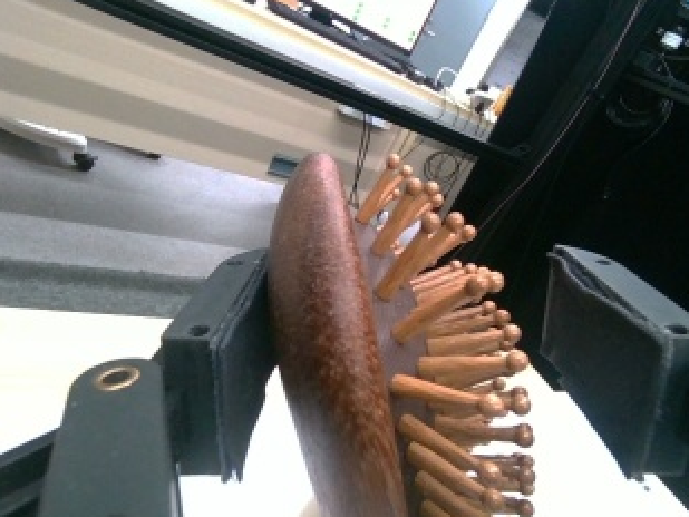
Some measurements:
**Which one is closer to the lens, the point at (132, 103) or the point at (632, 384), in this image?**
point at (632, 384)

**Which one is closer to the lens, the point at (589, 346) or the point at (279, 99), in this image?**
point at (589, 346)

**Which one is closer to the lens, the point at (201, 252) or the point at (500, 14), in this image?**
point at (201, 252)

